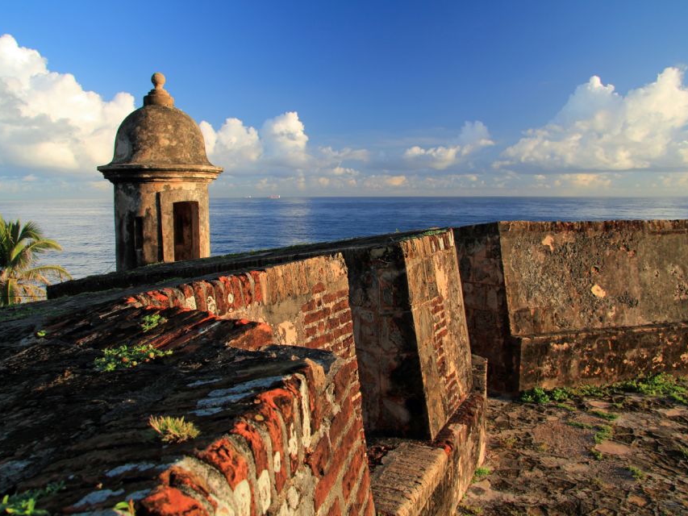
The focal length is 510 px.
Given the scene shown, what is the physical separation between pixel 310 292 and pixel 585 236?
5.47 metres

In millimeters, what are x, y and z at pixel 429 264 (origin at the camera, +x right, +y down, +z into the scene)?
(864, 62, 5144)

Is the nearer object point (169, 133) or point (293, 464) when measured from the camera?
point (293, 464)

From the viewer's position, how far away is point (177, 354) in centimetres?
223

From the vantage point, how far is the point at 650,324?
793 centimetres

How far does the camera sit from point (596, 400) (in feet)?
23.6

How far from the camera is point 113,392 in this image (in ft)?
6.12

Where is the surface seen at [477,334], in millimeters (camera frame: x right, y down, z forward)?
(1970, 1129, 7537)

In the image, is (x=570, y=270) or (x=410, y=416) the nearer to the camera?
(x=410, y=416)

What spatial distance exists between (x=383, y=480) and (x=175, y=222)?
9918 mm

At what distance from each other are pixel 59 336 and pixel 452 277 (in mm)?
4159

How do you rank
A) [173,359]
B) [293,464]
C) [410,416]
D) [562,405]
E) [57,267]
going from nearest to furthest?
[293,464]
[173,359]
[410,416]
[562,405]
[57,267]

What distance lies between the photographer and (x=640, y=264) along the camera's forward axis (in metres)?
8.00

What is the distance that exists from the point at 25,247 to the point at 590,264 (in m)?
20.2

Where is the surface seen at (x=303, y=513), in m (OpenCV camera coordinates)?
(-0.15, 0.94, 1.87)

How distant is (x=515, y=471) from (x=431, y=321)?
6.35 feet

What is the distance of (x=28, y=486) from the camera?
1.26m

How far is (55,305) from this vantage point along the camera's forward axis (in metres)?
4.93

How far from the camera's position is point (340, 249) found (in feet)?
16.6

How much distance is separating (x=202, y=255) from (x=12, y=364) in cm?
951

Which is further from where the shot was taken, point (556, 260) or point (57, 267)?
point (57, 267)

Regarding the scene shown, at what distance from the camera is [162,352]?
87.6 inches

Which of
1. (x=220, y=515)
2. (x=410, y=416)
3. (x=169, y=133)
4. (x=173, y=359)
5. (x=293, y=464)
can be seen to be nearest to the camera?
(x=220, y=515)
